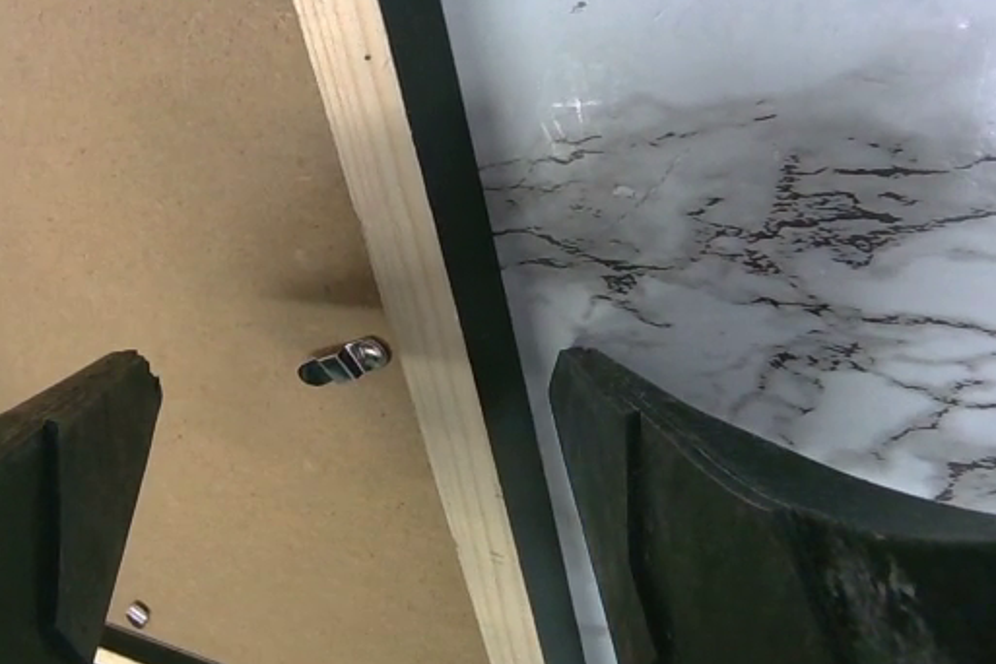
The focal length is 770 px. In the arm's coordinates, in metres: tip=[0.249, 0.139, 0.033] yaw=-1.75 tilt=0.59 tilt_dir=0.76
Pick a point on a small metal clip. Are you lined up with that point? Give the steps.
Small metal clip: at (344, 364)
Going straight down, the gripper lands at: (388, 330)
Error right in the image ≈ -0.011 m
Error up in the image ≈ -0.012 m
Image right, in the arm's axes = (cos(yaw), sin(yaw)) = (cos(-1.75), sin(-1.75)) = (-0.178, -0.984)
Image up, in the arm's axes = (-sin(yaw), cos(yaw)) = (0.984, -0.178)
Move = error right × image right + error up × image up = -0.011 × (-0.178, -0.984) + (-0.012) × (0.984, -0.178) = (-0.010, 0.013) m
Goal = tip + move = (0.249, 0.139) + (-0.010, 0.013) = (0.239, 0.152) m
Length of the move = √((-0.010)² + 0.013²) = 0.016 m
Lined up (within 0.02 m)? 0.016 < 0.02, so yes
